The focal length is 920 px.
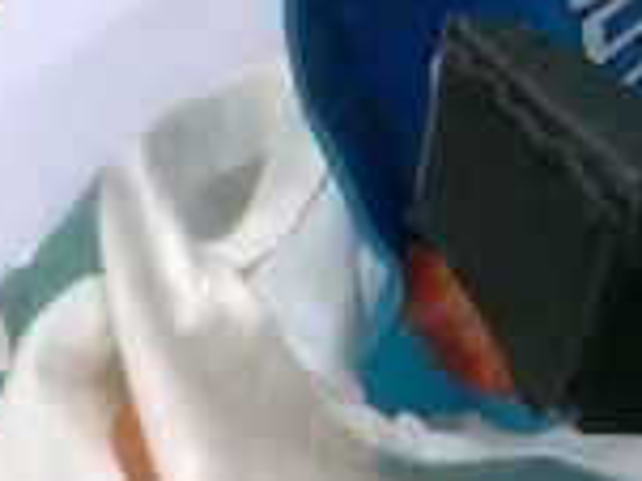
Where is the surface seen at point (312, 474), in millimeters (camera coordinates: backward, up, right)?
(-259, -63, -4)

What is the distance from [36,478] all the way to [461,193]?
0.565 ft

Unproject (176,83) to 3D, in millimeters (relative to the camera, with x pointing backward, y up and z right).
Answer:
(-441, 76, -70)

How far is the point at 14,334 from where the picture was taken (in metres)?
0.282

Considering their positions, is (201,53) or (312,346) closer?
(312,346)

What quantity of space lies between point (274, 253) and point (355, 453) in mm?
111

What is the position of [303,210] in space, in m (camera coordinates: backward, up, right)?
(-0.321, 0.010, -0.007)

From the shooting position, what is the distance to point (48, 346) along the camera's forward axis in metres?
0.262

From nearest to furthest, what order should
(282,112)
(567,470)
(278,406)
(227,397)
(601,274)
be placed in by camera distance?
(601,274), (567,470), (278,406), (227,397), (282,112)

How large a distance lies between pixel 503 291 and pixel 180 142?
219mm

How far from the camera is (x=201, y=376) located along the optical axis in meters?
0.263

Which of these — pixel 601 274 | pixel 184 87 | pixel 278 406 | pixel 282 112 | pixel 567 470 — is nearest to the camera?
pixel 601 274

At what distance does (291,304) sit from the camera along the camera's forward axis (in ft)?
0.982

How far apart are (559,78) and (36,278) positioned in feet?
0.732

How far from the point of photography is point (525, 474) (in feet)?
0.685

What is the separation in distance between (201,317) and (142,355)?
3.6cm

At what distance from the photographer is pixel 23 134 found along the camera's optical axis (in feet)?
1.328

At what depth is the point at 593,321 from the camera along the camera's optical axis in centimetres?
8.9

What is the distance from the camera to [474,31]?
108 millimetres

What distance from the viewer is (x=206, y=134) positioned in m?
0.318

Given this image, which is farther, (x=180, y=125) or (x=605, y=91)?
(x=180, y=125)

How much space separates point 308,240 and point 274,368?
9.4cm
